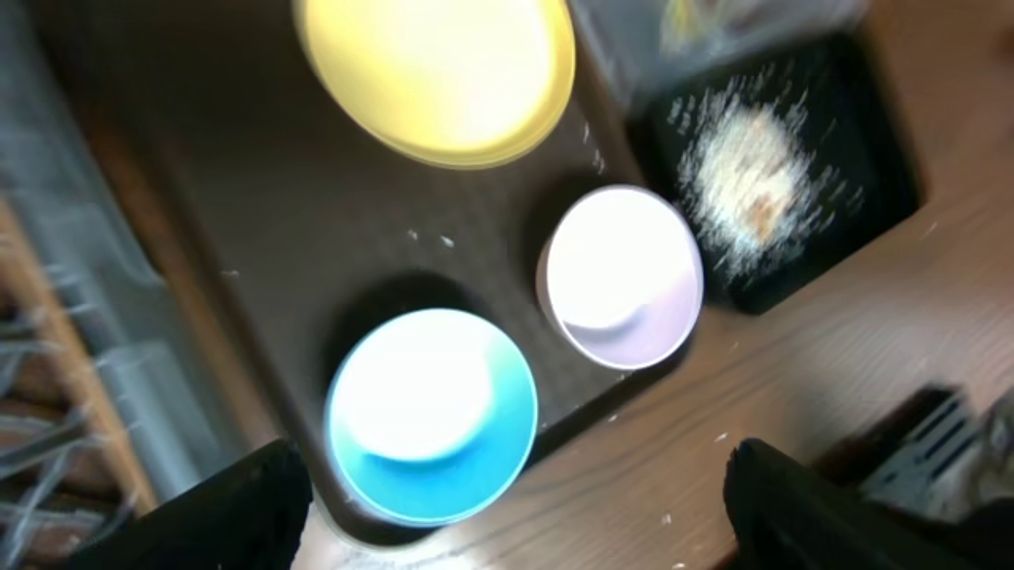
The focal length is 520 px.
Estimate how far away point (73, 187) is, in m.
0.24
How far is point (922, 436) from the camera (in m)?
0.47
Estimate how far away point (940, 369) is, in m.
0.52
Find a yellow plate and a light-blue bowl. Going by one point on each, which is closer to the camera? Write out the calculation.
Yellow plate: at (446, 72), depth ≈ 35.6 cm
Light-blue bowl: at (420, 491), depth ≈ 30.8 cm
Comparison: 30.8 < 35.6
Answer: light-blue bowl
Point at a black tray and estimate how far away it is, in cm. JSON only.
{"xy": [818, 72], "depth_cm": 48.5}
